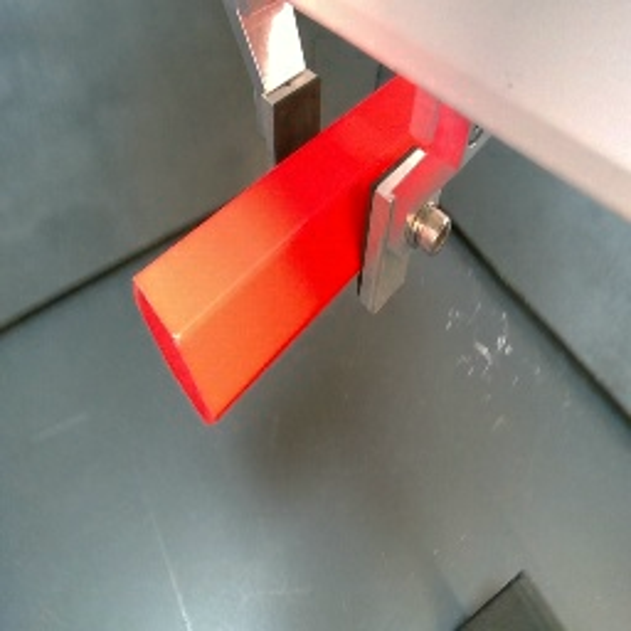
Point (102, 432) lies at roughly 22.0 centimeters from the camera.
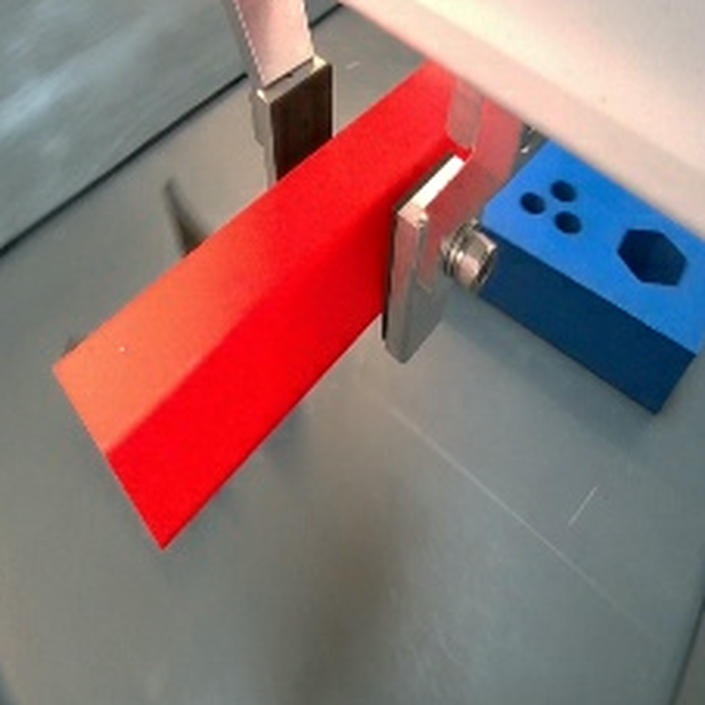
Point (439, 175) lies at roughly 11.9 centimeters from the camera.
